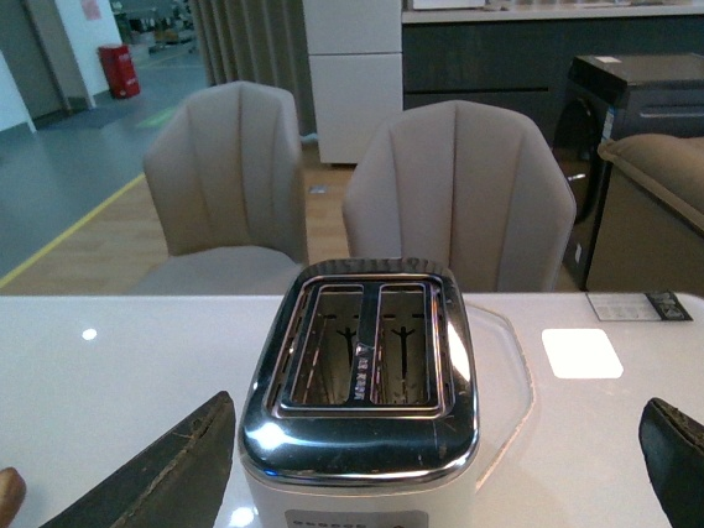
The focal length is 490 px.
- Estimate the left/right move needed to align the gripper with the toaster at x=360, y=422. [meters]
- left: 0.030 meters
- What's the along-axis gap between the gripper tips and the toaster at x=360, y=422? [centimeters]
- 14.3 centimeters
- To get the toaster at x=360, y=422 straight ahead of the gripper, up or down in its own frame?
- down
